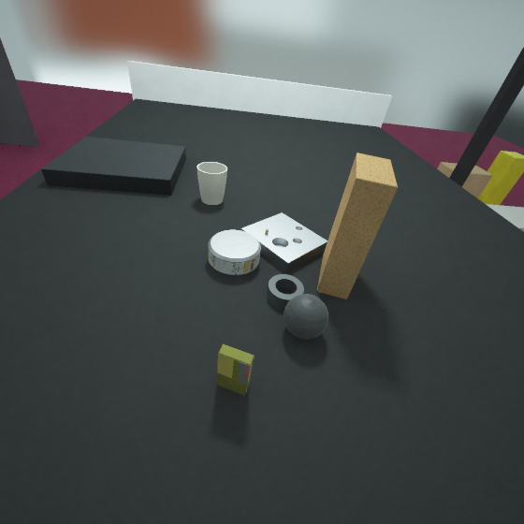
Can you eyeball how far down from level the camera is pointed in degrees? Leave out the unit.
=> 39
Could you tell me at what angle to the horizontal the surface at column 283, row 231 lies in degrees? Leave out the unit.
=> 0
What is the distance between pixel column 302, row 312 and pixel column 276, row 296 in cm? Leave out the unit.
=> 6.7
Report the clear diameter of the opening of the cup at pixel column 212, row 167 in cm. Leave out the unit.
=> 5.7
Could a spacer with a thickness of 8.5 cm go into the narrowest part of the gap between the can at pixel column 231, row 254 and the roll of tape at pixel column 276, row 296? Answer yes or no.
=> No.
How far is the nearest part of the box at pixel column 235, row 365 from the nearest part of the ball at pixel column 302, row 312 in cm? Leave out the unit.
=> 7.8
